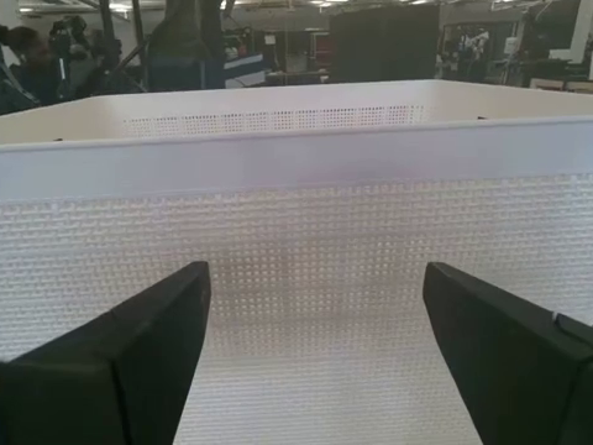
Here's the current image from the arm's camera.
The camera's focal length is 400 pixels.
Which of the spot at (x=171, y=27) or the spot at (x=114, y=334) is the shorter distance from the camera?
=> the spot at (x=114, y=334)
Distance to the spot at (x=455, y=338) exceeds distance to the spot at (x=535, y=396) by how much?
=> about 0.9 in
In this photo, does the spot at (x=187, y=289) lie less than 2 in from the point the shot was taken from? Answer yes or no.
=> no
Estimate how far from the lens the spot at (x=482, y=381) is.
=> about 3.3 in
